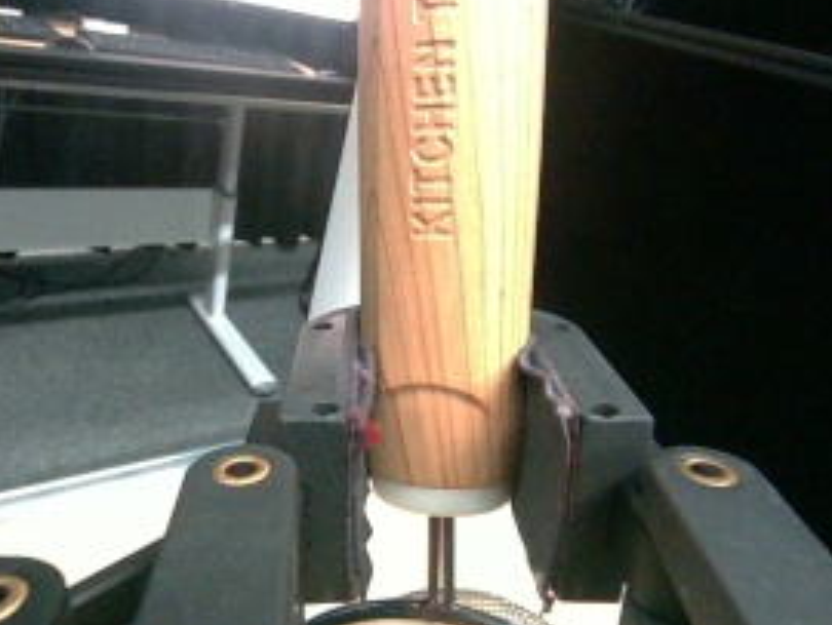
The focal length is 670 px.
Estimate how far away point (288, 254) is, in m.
2.412
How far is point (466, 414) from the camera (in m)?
0.093
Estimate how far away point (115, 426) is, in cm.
145.0
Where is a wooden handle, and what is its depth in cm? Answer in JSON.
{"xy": [451, 29], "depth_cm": 8.4}
